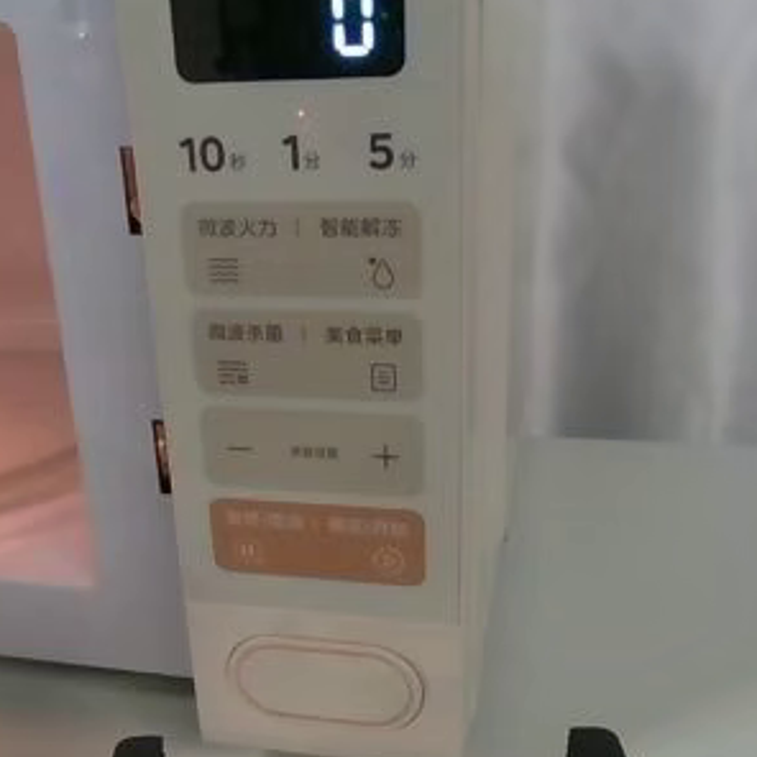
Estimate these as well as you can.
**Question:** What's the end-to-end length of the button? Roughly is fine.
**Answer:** 6 cm

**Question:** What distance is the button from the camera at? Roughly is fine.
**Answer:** 29 cm

